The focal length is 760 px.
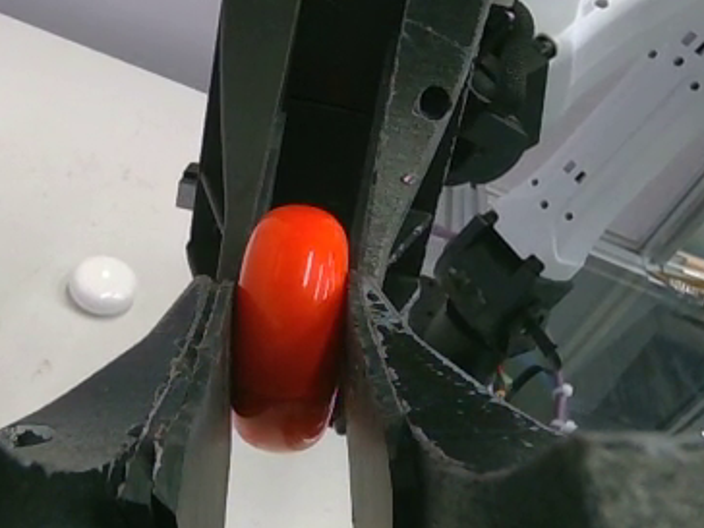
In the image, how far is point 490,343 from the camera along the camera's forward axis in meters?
0.561

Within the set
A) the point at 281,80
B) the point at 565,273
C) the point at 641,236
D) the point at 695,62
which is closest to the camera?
the point at 281,80

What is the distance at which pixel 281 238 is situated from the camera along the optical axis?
140 mm

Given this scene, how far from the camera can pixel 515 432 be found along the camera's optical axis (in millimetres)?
78

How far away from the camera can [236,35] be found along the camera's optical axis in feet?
0.610

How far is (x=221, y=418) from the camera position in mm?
112

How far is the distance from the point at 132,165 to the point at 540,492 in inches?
26.56

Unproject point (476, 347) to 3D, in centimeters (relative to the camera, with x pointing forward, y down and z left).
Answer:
(57.6, 6.0, -9.1)

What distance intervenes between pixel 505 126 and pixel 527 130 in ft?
0.088

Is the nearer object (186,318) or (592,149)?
(186,318)

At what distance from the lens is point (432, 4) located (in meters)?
0.187

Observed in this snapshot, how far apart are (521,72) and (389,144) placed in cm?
17.1

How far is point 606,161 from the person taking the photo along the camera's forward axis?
498mm

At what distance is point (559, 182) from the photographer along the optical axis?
51.4 cm

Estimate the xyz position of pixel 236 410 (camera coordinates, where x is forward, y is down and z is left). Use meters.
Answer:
(0.140, 0.027, 0.021)

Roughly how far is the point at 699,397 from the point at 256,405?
0.929 m

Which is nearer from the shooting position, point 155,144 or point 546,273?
point 546,273

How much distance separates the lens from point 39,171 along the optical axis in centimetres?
62.2

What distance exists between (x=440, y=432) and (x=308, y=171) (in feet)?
0.488

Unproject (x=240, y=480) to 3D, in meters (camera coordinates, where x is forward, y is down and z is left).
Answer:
(0.496, 0.139, 0.072)

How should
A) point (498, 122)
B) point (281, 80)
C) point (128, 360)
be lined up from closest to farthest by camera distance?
point (128, 360), point (281, 80), point (498, 122)

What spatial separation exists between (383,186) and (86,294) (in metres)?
0.406

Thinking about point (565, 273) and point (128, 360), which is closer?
point (128, 360)
